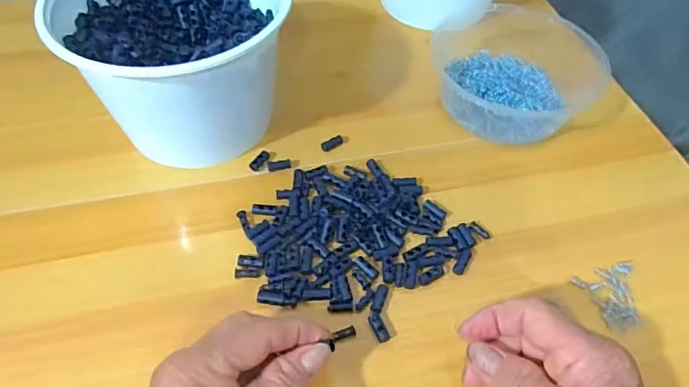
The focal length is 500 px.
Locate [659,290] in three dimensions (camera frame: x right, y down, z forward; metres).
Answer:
(0.215, 0.067, 0.340)

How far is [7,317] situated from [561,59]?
0.49 metres

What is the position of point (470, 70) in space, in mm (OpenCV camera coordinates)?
(113, -110, 445)

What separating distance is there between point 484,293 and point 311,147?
6.88 inches

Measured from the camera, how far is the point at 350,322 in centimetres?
31.6

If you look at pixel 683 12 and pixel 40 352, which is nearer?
pixel 40 352

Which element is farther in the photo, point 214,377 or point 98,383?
point 98,383

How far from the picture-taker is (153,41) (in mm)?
363

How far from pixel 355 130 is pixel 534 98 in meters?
0.16

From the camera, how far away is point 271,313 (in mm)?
316

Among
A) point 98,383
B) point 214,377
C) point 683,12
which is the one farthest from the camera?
point 683,12

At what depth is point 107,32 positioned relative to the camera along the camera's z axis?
34.3 centimetres

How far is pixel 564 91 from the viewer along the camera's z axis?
458 millimetres

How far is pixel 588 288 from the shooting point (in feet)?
1.10

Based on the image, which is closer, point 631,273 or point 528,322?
point 528,322

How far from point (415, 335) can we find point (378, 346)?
0.03m

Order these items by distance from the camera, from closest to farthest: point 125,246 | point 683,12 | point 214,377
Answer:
point 214,377, point 125,246, point 683,12

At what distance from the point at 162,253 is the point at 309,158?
0.13 metres

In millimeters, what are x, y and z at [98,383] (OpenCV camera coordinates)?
(-146, 113, 296)

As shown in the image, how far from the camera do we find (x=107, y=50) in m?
0.33

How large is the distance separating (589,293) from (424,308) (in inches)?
4.42

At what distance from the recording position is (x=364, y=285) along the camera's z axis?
0.33 m

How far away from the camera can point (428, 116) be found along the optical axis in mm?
424
